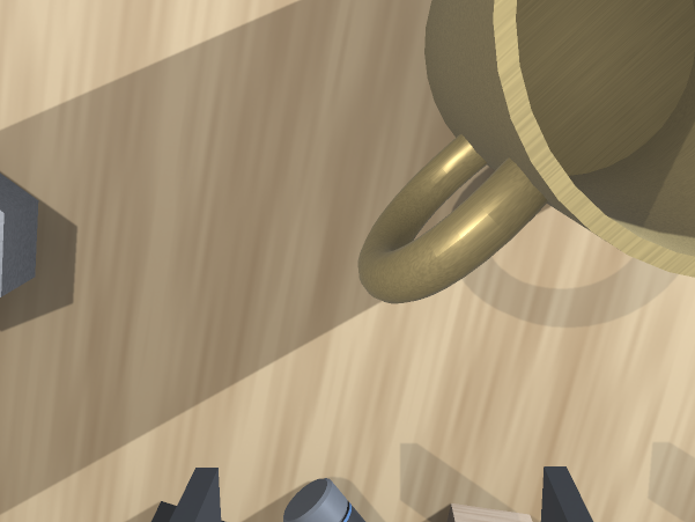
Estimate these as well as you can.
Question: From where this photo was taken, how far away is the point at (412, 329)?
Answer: 21.5 cm

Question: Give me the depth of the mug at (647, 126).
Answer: 19.5 cm

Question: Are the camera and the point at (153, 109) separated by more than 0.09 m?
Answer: yes

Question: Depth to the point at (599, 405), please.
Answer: 21.9 cm

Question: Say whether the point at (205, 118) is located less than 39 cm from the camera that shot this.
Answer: yes

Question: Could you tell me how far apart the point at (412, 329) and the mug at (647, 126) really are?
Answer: 8.7 cm

